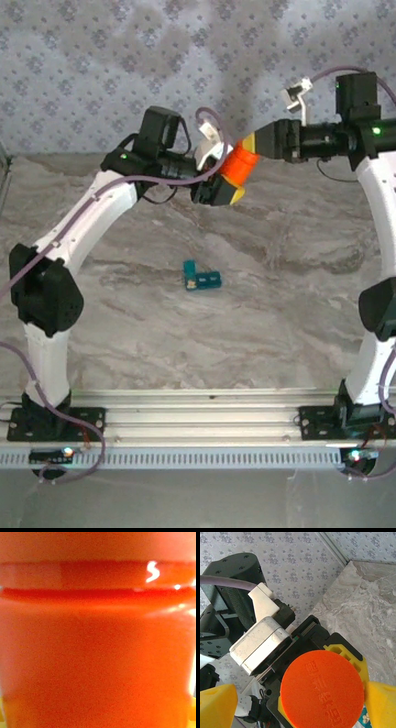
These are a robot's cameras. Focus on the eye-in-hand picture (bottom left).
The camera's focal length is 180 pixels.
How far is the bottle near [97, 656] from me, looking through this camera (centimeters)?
About 4.5 cm from the camera.

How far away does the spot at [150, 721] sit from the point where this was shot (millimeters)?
The spot at [150, 721] sits about 53 mm away.

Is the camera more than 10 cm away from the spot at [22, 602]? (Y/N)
N.

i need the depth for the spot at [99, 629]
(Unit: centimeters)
Its depth is about 4.3 cm.

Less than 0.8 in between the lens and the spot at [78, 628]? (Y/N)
N.

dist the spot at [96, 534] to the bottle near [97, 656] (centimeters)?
Just about 2.8 cm.

